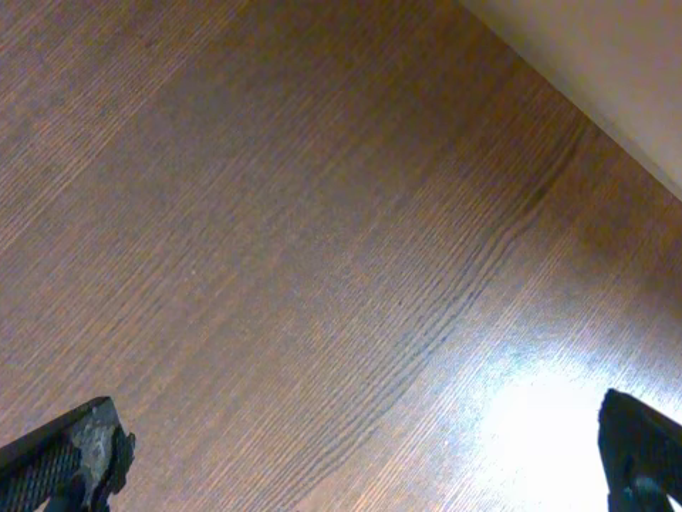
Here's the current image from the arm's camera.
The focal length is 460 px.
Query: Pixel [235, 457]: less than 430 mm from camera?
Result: yes
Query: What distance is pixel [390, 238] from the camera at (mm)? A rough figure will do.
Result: about 343 mm
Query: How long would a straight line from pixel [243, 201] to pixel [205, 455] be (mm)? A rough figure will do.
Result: about 177 mm
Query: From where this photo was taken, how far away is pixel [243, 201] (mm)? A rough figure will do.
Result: about 331 mm
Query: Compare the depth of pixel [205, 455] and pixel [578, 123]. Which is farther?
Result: pixel [578, 123]
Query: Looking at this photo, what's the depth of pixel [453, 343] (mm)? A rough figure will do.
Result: about 340 mm
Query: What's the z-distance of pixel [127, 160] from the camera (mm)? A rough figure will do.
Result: about 324 mm
